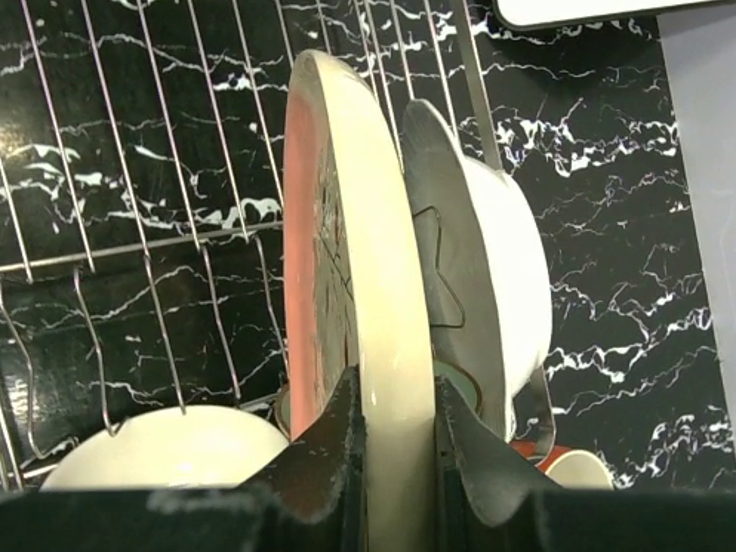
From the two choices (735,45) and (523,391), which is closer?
(523,391)

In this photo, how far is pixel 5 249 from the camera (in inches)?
13.36

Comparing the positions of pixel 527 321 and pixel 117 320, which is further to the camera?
pixel 117 320

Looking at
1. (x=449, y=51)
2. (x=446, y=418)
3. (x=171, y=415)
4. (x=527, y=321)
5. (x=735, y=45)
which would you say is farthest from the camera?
(x=735, y=45)

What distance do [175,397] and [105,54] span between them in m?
0.217

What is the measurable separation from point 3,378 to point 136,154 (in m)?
0.151

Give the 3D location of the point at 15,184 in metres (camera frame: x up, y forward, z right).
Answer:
(0.052, 0.345, -0.200)

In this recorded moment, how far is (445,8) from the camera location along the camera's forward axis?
50.6 centimetres

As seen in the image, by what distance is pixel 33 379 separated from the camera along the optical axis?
33.8cm

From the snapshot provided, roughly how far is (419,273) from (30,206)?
31.2 cm

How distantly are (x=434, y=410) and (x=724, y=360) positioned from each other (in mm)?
682

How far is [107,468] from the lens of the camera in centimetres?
30.7

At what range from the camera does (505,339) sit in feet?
0.828

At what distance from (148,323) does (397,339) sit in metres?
0.298

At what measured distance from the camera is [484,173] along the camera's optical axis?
0.282m

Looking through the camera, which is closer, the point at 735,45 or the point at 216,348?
the point at 216,348

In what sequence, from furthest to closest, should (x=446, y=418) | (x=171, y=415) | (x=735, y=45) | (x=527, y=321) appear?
(x=735, y=45) > (x=171, y=415) > (x=527, y=321) > (x=446, y=418)

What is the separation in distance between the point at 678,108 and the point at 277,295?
20.78 inches

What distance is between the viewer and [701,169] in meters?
0.639

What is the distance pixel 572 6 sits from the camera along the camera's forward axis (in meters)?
0.519

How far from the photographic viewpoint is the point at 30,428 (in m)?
0.333

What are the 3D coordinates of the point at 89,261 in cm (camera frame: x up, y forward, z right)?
(0.8, 35.3, -16.3)

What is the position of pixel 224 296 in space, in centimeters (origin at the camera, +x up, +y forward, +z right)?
(-1.4, 39.2, -9.5)
